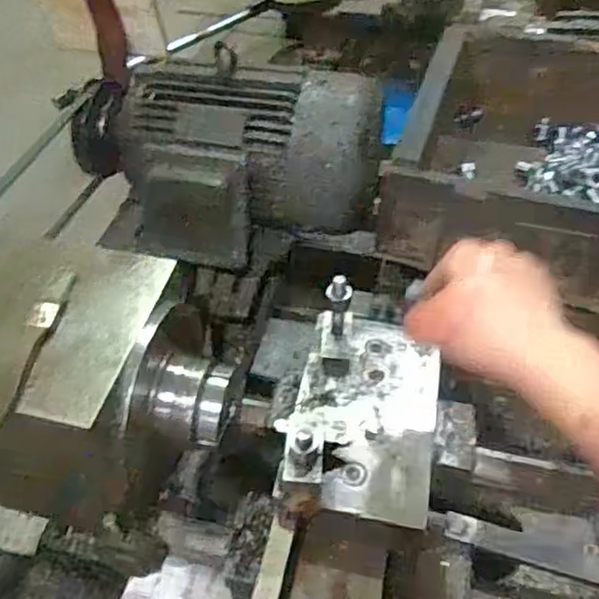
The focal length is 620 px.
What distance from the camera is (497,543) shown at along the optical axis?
512mm

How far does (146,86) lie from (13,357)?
1.362 feet

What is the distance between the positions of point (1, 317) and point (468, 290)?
349 millimetres

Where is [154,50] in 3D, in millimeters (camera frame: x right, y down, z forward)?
(-228, -391, 939)

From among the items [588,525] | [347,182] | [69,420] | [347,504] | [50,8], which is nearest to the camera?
[69,420]

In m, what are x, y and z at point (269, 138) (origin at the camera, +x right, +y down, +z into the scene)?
(-0.035, -0.187, 0.708)

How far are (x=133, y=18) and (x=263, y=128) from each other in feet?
1.226

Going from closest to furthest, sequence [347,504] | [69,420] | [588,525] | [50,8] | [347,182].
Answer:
[69,420]
[347,504]
[588,525]
[347,182]
[50,8]

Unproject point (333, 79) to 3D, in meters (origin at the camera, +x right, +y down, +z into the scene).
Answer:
(0.040, -0.257, 0.710)

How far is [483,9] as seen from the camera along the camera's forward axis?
114.3 cm

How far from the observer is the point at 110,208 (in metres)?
0.808

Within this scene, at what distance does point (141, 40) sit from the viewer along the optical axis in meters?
0.939

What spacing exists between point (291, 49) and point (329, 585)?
1.170 m

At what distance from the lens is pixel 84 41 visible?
0.973 m

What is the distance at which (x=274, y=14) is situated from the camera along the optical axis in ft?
4.281

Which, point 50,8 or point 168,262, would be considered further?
point 50,8

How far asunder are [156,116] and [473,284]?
474 mm

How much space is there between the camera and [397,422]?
1.713 feet

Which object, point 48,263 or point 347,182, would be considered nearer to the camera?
point 48,263

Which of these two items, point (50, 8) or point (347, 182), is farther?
point (50, 8)

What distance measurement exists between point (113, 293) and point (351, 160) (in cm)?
32.8

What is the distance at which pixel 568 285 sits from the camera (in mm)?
601

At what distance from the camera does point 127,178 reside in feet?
2.673
